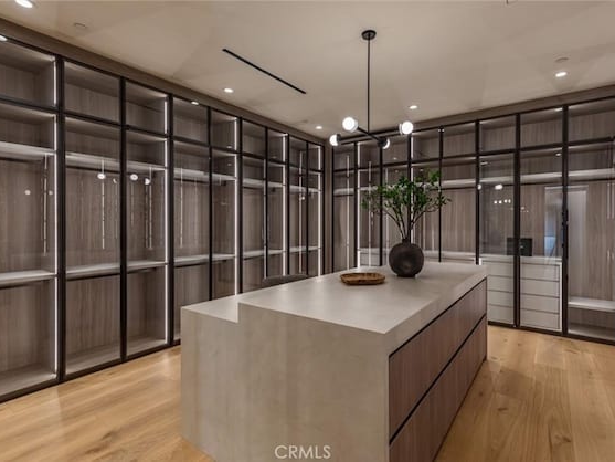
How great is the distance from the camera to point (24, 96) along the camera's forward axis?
3.01 meters

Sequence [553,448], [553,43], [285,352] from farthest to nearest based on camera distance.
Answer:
1. [553,43]
2. [553,448]
3. [285,352]

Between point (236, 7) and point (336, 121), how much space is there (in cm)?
289

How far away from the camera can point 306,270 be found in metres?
5.82

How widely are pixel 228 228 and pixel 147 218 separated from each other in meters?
1.00

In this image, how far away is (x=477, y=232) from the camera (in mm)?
4674

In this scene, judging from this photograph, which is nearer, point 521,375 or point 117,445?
point 117,445

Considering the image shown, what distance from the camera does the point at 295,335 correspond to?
1.51 m

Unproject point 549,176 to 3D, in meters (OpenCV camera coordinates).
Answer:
(3.05, -0.69, 4.19)

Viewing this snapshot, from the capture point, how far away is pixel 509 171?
4436 millimetres

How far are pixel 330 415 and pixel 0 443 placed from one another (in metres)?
2.22

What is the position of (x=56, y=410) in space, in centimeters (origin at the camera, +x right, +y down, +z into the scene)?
(-182, 131, 259)

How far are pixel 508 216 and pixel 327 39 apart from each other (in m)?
3.28

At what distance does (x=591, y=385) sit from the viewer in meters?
2.81

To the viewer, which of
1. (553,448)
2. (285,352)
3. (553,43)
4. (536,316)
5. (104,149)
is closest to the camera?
(285,352)

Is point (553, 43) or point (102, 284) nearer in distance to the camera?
point (553, 43)

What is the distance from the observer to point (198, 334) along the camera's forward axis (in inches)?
80.9

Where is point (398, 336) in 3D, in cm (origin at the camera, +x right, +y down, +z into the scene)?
(36, 42, 135)

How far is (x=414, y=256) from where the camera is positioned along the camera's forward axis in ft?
8.27

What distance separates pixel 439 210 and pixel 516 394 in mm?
2869

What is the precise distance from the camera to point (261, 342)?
1.67 metres

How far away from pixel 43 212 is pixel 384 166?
174 inches

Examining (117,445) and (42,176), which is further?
(42,176)
